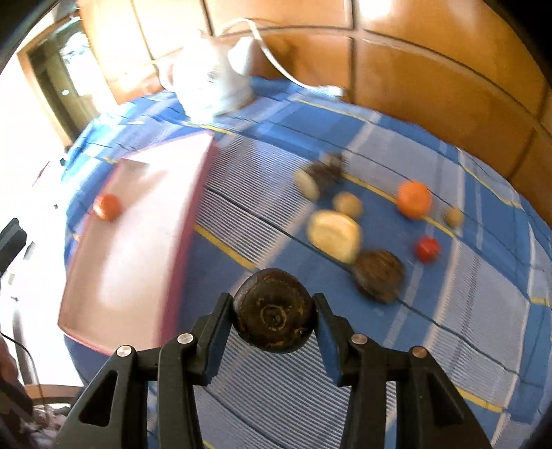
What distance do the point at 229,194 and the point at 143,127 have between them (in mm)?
379

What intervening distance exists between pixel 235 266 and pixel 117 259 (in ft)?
0.521

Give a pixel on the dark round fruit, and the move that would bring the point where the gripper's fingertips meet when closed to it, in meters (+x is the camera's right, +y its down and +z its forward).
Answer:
(273, 309), offset (0.000, -0.004, -0.030)

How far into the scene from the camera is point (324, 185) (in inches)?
8.19

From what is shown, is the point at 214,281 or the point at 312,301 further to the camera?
the point at 214,281

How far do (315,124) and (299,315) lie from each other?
307 mm

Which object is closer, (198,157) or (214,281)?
(214,281)

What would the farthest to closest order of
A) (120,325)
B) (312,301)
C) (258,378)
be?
(120,325) → (258,378) → (312,301)

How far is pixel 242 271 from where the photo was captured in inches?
7.50

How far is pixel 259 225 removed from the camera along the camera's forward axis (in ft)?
0.706

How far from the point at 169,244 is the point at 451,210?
1.066ft

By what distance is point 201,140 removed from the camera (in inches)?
11.03

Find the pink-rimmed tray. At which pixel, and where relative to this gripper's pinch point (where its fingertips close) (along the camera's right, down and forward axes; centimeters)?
[186, 221], offset (-8.6, -5.6, 7.1)

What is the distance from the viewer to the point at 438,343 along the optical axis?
0.131 m

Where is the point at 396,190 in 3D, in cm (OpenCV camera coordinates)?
(15.1, -6.2, 22.0)

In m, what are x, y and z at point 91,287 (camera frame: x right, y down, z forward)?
(-0.233, 0.060, 0.196)

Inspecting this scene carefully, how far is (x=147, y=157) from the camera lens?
0.300 metres

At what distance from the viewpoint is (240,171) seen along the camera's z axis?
0.254 m

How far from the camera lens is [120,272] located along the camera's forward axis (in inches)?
7.97
